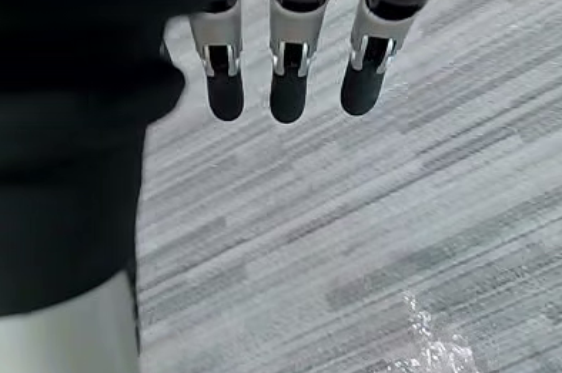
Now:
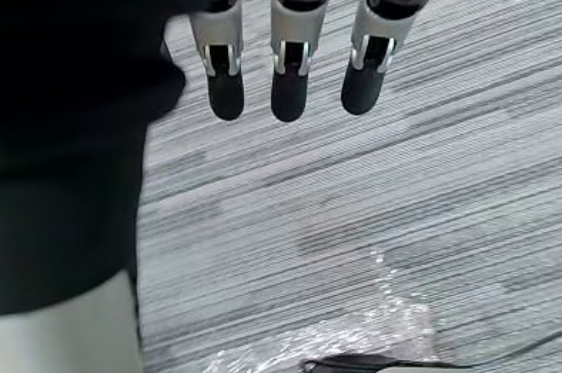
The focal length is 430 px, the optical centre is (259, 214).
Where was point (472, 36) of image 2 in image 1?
[473, 67]
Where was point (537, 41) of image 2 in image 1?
[540, 63]
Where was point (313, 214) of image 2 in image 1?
[338, 265]
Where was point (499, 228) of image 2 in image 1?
[534, 256]
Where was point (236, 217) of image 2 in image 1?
[262, 277]
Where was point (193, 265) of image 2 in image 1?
[226, 331]
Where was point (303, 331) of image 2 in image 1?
out of view
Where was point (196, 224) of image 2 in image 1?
[224, 289]
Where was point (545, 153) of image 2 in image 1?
out of view
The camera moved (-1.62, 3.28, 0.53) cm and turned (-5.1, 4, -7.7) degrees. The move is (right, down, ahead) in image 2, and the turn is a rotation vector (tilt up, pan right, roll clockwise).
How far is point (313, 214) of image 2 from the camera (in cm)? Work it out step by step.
Match in image 1: (338, 265)
Lens distortion: small
Corrected for the turn = (338, 265) rotated by (5.1, -4, 7.7) degrees = (302, 234)
Shift in y = 234 - 214 = 20 px
Pixels from centre = 234 - 214 = 20 px
Depth = (focal length * move down - pixels from centre * move ahead) / shift = (430 * 3.28 - 20 * 0.53) / 20 = (1410.4 - 10.6) / 20 = 1399.8 / 20 = 70.0 cm
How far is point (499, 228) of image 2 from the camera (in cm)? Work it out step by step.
Match in image 1: (534, 256)
Lens distortion: small
Corrected for the turn = (534, 256) rotated by (5.1, -4, 7.7) degrees = (486, 250)
Shift in y = 250 - 228 = 22 px
Pixels from centre = 250 - 214 = 36 px
Depth = (focal length * move down - pixels from centre * move ahead) / shift = (430 * 3.28 - 36 * 0.53) / 22 = (1410.4 - 19.08) / 22 = 1391.32 / 22 = 63.2 cm
